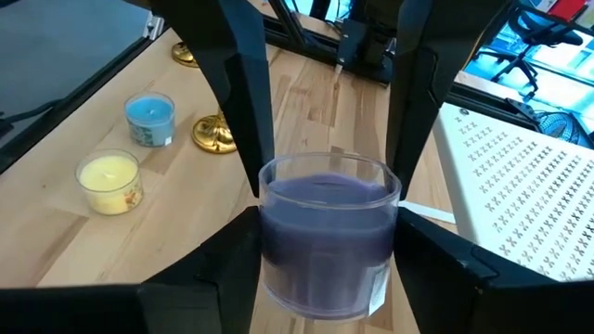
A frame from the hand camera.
If the robot picked up the purple candle jar seen at [329, 191], it would carry it to the small blue candle seen at [149, 106] by moving it to the left in the frame.
the purple candle jar seen at [329, 191] is the destination; in depth from the camera, the small blue candle seen at [149, 106] goes closer
The vertical direction in the picture that takes the small blue candle seen at [149, 106] to the purple candle jar seen at [329, 191] is down.
